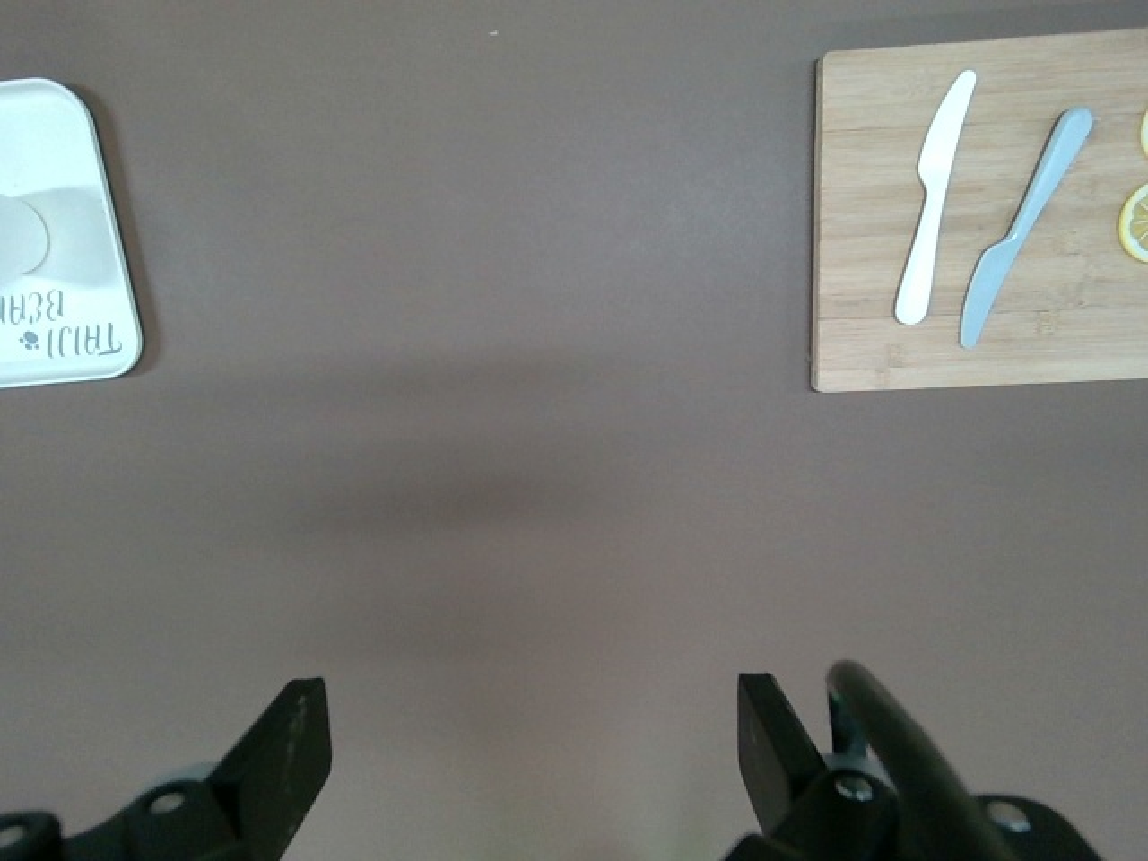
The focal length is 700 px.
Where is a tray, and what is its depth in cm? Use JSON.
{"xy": [74, 343], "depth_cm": 55.0}
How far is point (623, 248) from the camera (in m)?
0.520
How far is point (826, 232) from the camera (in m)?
0.499
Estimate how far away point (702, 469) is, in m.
0.553
